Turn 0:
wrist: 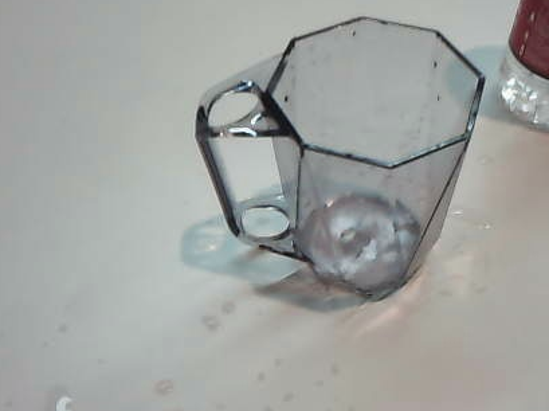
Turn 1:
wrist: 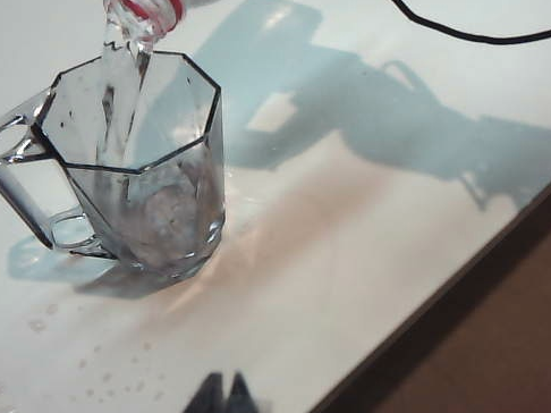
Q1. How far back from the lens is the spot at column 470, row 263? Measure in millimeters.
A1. Somewhere near 298 mm.

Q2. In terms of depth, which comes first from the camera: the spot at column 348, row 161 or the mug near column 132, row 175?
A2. Closer: the mug near column 132, row 175

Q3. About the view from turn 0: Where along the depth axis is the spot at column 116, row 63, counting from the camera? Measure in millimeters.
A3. It's about 403 mm away.

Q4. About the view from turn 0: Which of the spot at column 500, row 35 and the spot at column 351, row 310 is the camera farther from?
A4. It's the spot at column 500, row 35.

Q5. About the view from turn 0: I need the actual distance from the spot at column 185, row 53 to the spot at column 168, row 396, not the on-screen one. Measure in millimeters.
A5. I'd say 231 mm.

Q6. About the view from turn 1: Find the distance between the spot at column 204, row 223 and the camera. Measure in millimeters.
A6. About 269 mm from the camera.

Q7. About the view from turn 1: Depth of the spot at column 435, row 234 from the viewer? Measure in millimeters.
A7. I'd estimate 310 mm.

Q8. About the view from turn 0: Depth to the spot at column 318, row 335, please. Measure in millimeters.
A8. Looks like 275 mm.

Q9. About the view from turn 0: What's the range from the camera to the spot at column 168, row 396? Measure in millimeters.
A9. Looks like 263 mm.

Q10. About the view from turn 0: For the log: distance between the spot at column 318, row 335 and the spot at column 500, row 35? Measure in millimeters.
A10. Best guess: 251 mm.

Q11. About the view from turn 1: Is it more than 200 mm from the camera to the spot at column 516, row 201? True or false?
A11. true

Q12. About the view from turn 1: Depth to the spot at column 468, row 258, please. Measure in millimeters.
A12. It's 300 mm away.

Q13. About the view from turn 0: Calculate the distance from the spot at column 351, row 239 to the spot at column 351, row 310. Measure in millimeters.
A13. Roughly 46 mm in a straight line.

